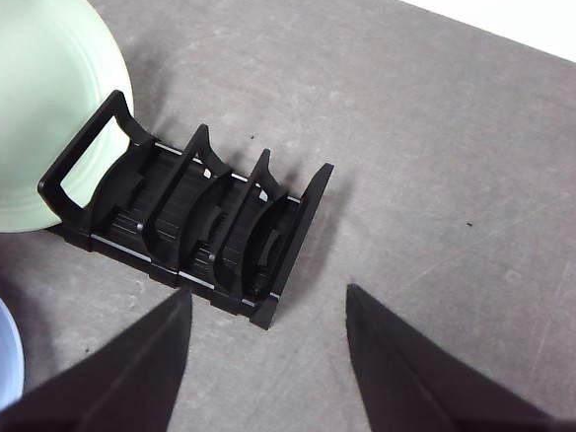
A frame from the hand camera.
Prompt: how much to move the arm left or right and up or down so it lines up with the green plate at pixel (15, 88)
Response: To aim the arm at the green plate at pixel (15, 88), jog it 19.7 cm to the left and 2.3 cm up.

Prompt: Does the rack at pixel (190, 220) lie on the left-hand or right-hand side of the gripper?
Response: The rack at pixel (190, 220) is positioned to the gripper's left.

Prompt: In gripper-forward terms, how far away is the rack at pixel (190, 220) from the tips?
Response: Along the gripper's pointing direction, the rack at pixel (190, 220) lies ahead of the fingertips by 23.1 cm.

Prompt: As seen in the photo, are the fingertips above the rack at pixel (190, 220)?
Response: No.

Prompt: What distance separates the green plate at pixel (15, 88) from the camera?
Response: The green plate at pixel (15, 88) appears at a camera distance of 34.7 cm.

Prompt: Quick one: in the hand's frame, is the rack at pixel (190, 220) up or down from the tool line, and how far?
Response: The gripper's vertical error to the rack at pixel (190, 220), expressed in its own frame, is 8.2 cm down.

